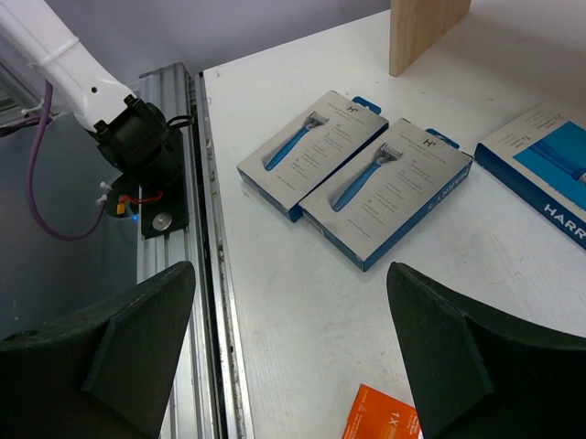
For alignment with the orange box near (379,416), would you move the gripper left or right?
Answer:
right
